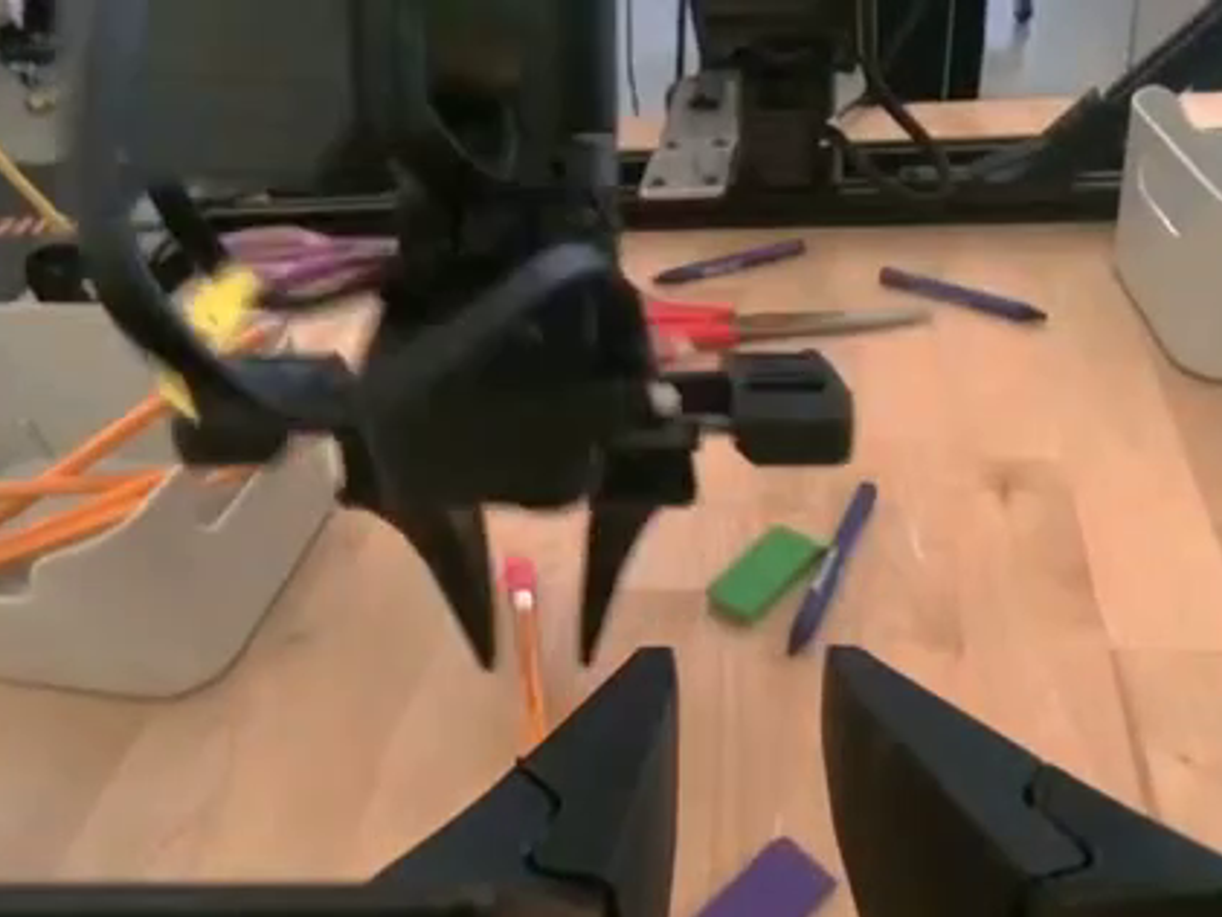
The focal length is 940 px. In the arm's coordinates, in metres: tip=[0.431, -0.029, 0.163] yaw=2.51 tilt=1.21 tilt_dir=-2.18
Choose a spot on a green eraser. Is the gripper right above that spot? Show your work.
Green eraser: pixel (785, 552)
Going straight down, the gripper lands: below the picture
Gap right in the picture ≈ 0.022 m
Gap up in the picture ≈ 0.191 m
Picture right, in the arm's axes = (cos(yaw), sin(yaw)) = (cos(2.51), sin(2.51)) = (-0.807, 0.590)
Picture up, in the arm's axes = (-sin(yaw), cos(yaw)) = (-0.590, -0.807)
Move = gap right · picture right + gap up · picture up = 0.022 · (-0.807, 0.590) + 0.191 · (-0.590, -0.807) = (-0.130, -0.141) m
Target = tip + move = (0.431, -0.029) + (-0.130, -0.141) = (0.301, -0.170) m
Distance to move = √((-0.130)² + (-0.141)²) = 0.192 m
Lined up (within 0.02 m)? 0.192 ≥ 0.02, so no
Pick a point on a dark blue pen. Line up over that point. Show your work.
Dark blue pen: pixel (811, 613)
Going straight down, the gripper lands: below the picture
Gap right in the picture ≈ 0.029 m
Gap up in the picture ≈ 0.161 m
Picture right, in the arm's axes = (cos(yaw), sin(yaw)) = (cos(2.51), sin(2.51)) = (-0.807, 0.590)
Picture up, in the arm's axes = (-sin(yaw), cos(yaw)) = (-0.590, -0.807)
Move = gap right · picture right + gap up · picture up = 0.029 · (-0.807, 0.590) + 0.161 · (-0.590, -0.807) = (-0.118, -0.113) m
Target = tip + move = (0.431, -0.029) + (-0.118, -0.113) = (0.313, -0.142) m
Distance to move = √((-0.118)² + (-0.113)²) = 0.163 m
Lined up before moving (within 0.02 m)? 0.163 ≥ 0.02, so no
